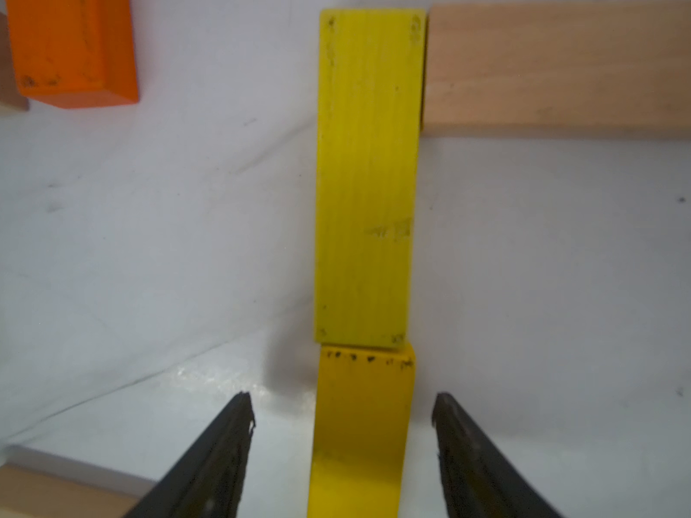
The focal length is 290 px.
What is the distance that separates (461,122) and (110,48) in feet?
0.338

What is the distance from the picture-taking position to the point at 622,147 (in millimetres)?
89

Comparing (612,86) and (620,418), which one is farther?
(620,418)

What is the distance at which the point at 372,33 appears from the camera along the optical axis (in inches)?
2.98

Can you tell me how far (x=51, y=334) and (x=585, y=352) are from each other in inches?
7.44

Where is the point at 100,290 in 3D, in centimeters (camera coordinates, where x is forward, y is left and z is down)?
(10.2, 8.8, 1.1)

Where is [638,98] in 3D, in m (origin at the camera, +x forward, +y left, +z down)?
(0.076, -0.076, -0.039)

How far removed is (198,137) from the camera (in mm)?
93

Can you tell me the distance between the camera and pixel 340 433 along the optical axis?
0.302ft

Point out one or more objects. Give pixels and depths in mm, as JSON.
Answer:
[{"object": "beige plank", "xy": [585, 66], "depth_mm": 75}, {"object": "dark yellow plank", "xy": [362, 431], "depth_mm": 91}, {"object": "bright yellow plank", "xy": [366, 179], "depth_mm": 81}]

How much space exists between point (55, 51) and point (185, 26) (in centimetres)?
3.6

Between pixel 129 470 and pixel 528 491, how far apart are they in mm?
135

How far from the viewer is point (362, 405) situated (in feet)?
0.295

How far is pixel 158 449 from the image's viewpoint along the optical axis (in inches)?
4.37

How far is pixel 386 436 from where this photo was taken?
0.091m

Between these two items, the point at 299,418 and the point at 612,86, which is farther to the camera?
the point at 299,418

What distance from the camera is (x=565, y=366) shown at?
10.0 centimetres
